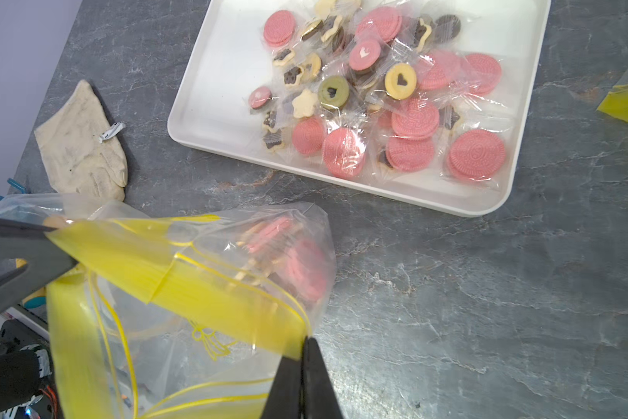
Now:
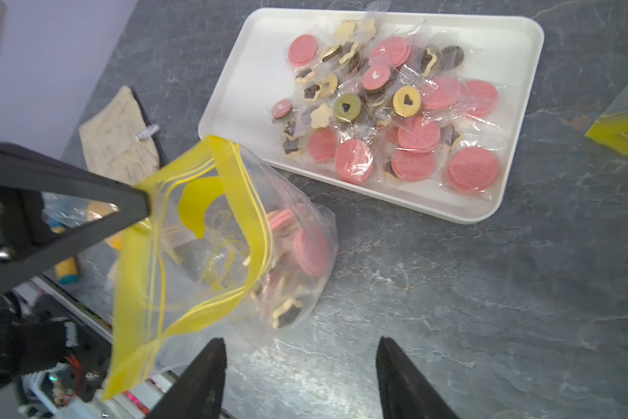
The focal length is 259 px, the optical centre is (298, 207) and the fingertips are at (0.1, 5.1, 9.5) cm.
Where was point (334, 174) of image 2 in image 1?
[322, 168]
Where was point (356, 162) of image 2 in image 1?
[347, 154]
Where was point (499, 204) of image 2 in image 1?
[509, 194]
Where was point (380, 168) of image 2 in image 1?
[373, 159]
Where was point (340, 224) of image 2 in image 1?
[333, 224]
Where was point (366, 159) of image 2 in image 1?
[358, 150]
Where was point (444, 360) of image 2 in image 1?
[454, 368]
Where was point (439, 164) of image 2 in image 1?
[438, 150]
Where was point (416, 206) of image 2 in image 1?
[415, 200]
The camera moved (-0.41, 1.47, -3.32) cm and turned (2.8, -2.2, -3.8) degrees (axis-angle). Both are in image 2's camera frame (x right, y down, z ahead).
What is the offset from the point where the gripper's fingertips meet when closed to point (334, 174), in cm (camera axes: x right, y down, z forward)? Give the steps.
Match in image 1: (322, 168)
Lens distortion: small
With the camera's turn undone = (322, 168) rotated by (-2.8, 2.2, 3.8) degrees = (334, 183)
Disparity in y = 183 - 174 = 9 px, too small to triangulate
Depth by eye ≈ 32.0 cm
Right of the camera ≈ 4.4 cm
Down from the camera ≈ -3.9 cm
Offset = (right, down, depth) - fingertips = (4.4, -3.9, 32.0) - (0.1, 5.1, 9.5) = (4.3, -9.0, 22.5) cm
If I closed now, would that point be between the fingertips? no
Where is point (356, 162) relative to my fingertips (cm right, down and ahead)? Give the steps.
Match in image 1: (347, 154)
Lens distortion: small
With the camera's turn undone = (347, 154) rotated by (-2.8, 2.2, 3.8) degrees = (360, 170)
Disparity in y = 170 - 162 = 8 px, too small to triangulate
Depth by eye ≈ 29.4 cm
Right of the camera ≈ 6.6 cm
Down from the camera ≈ -4.8 cm
Offset = (right, down, depth) - fingertips = (6.6, -4.8, 29.4) - (0.1, 5.1, 9.5) = (6.5, -9.9, 19.9) cm
If I closed now, would that point be between the fingertips? no
